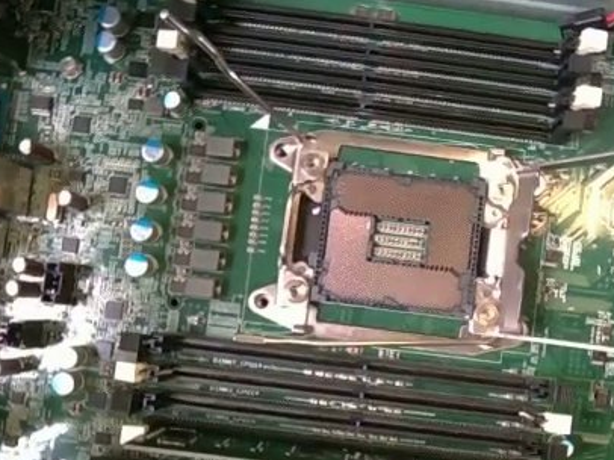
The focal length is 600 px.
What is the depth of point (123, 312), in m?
0.22
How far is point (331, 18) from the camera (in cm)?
22.1
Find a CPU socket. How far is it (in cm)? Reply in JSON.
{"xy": [377, 236], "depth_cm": 22.1}
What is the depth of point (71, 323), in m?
0.22
